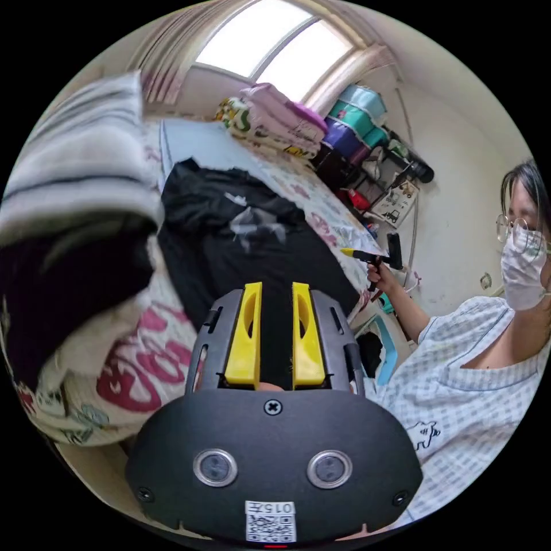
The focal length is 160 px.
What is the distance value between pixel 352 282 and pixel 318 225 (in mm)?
351

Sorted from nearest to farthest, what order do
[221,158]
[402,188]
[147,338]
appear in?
[147,338], [221,158], [402,188]

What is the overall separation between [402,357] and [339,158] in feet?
10.081

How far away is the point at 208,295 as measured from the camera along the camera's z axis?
308 mm

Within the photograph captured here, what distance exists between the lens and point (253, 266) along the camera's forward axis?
1.319 ft

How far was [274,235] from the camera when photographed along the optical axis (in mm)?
516

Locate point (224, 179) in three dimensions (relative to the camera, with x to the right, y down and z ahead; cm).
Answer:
(-21.0, -40.4, 54.5)

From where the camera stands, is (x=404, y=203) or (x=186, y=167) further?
(x=404, y=203)

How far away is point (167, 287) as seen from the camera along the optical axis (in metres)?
0.284

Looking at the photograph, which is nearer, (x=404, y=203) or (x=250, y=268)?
(x=250, y=268)

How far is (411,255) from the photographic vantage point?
77.67 inches

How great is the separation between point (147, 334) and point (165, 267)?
151 mm

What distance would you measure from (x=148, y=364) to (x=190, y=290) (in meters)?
0.163

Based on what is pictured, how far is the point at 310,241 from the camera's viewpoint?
0.624 metres

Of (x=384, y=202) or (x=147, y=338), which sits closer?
(x=147, y=338)

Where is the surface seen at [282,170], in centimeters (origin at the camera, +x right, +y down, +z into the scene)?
(3.3, -81.3, 102.4)

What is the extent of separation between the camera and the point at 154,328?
0.737 ft

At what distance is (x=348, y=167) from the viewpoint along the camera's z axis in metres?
1.939

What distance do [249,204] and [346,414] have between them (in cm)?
60.5

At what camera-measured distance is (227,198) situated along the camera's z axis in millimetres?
489

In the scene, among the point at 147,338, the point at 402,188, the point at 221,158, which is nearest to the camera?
the point at 147,338

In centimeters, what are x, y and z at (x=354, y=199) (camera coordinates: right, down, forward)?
(111.4, -118.6, 200.8)

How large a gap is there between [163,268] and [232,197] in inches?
13.91
